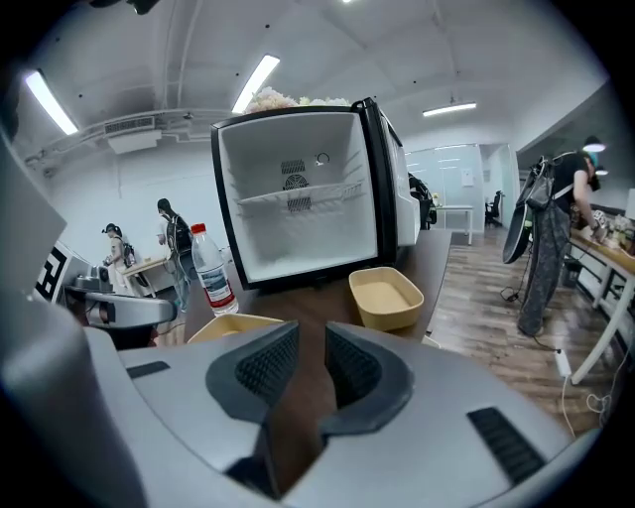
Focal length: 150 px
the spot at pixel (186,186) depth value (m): 2.27
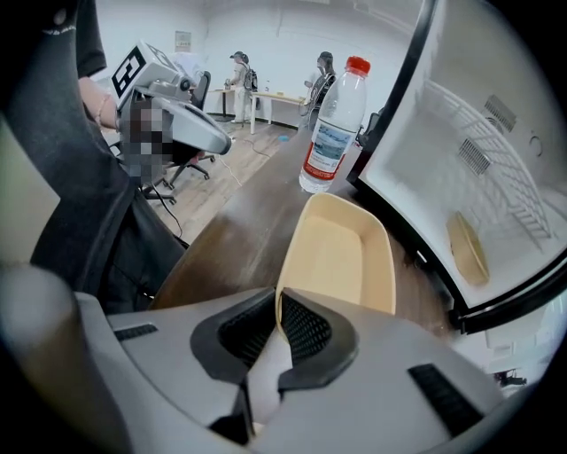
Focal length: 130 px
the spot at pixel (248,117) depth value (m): 2.57
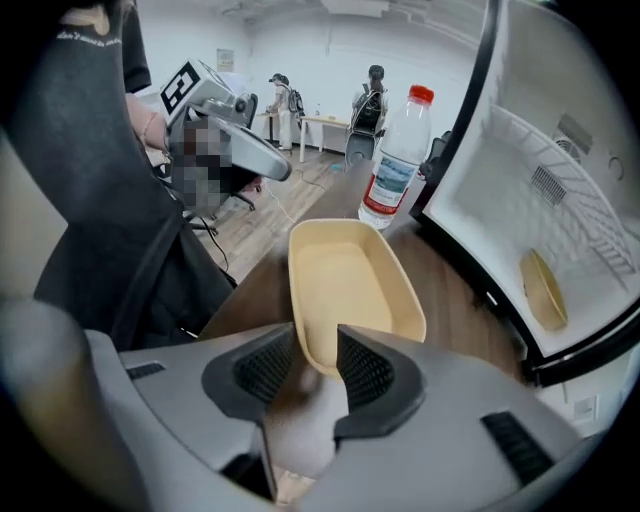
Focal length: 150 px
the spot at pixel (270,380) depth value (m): 0.07
